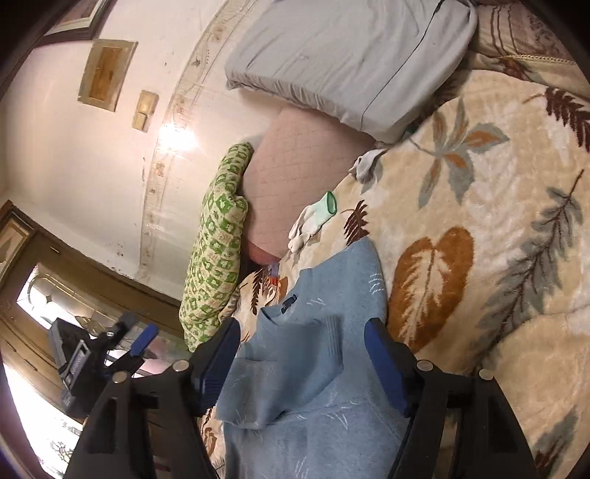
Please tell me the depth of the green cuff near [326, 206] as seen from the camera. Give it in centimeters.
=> 46.6 centimeters
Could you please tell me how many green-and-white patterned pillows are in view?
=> Just one.
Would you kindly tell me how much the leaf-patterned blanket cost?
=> I'm sorry, but I can't tell the blanket's price from the photo.
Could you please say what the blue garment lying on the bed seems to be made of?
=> It seems to be made of soft fabric.
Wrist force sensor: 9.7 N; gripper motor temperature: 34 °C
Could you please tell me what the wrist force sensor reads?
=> The wrist force sensor reads 9.7 N.
